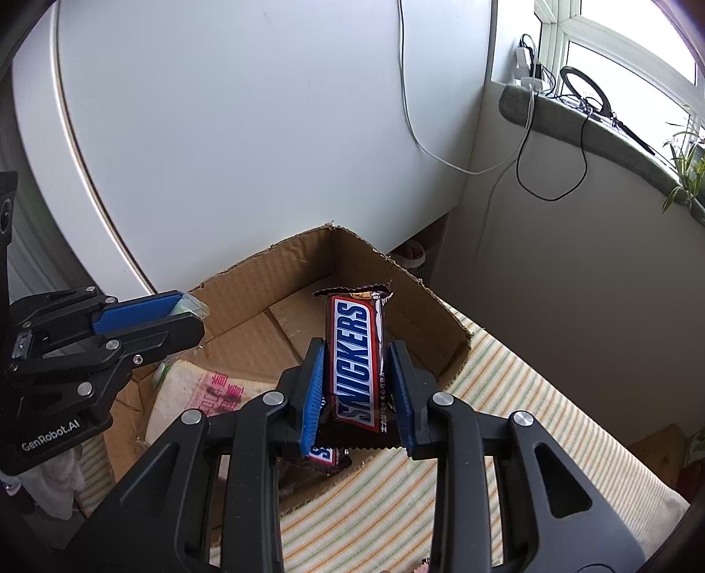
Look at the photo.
What's farther from the viewpoint: the surface at (430, 318) or the surface at (230, 308)?
surface at (230, 308)
So how far away from us is the surface at (447, 98) in this picture, in inches? A rough figure will do.
14
Looking from the camera, how much further away is the surface at (423, 55) than the surface at (293, 488), in inches? A rough figure will do.
6
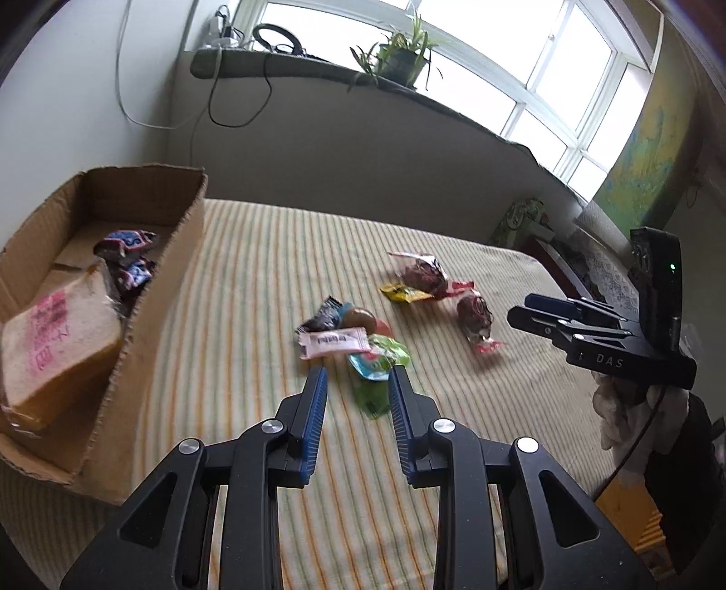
What's farther from the viewpoint: the surface at (484, 139) or the surface at (531, 205)?
surface at (531, 205)
So how far away from us is the surface at (160, 231) in this picture, in inches? A rough figure will do.
9
Looking from the camera, how much further away is the surface at (540, 125) than the surface at (236, 178), in inches? A rough figure will do.
28
